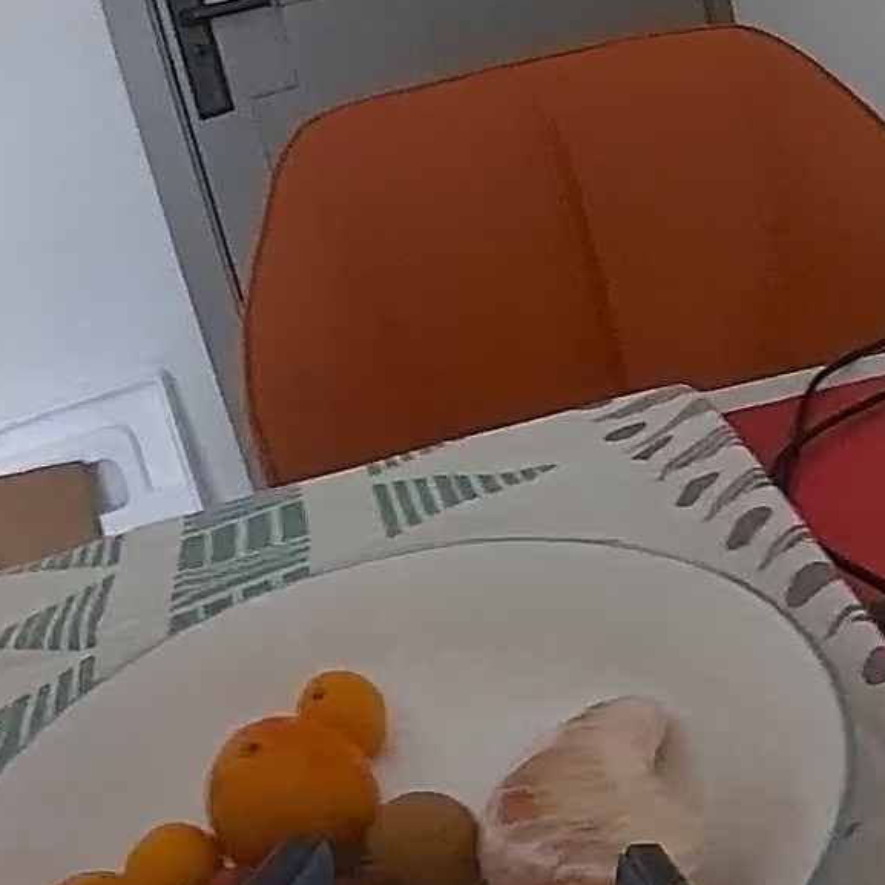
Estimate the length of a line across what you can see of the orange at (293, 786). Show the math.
Real size: about 3.8 cm
Edges: (207, 797), (373, 776)
Apparent size = sqrt((373 - 207)^2 + (797 - 776)^2) = 167 px
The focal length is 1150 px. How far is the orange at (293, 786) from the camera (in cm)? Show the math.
Distance from the camera = focal length * real size / apparent size = 1150 * 3.8 / 167 = 26.2 cm
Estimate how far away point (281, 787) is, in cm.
24.7
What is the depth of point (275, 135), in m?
1.530
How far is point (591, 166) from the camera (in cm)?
73.4
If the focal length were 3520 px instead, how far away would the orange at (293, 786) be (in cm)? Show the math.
Distance from the camera = focal length * real size / apparent size = 3520 * 3.8 / 167 = 80.1 cm
